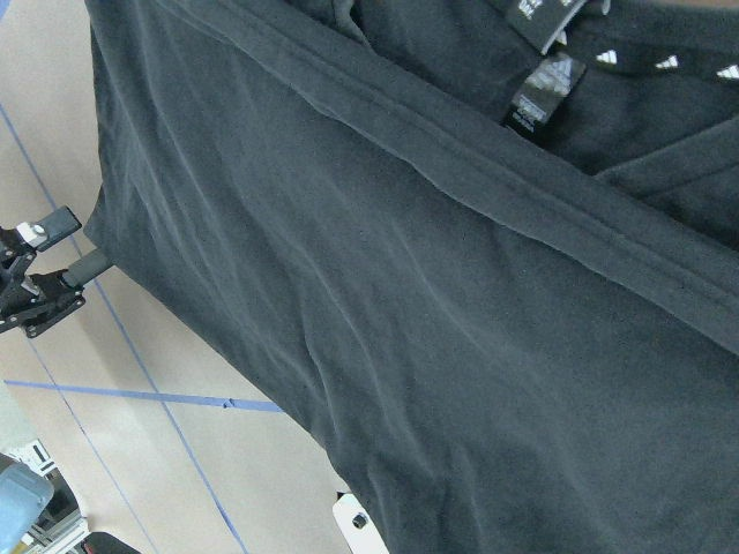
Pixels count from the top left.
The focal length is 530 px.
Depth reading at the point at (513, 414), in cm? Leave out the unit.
29.5
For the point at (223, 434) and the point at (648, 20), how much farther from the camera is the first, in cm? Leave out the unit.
36.6
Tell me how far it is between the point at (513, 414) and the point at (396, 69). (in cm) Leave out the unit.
19.0
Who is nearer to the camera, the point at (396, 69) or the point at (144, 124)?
point at (396, 69)
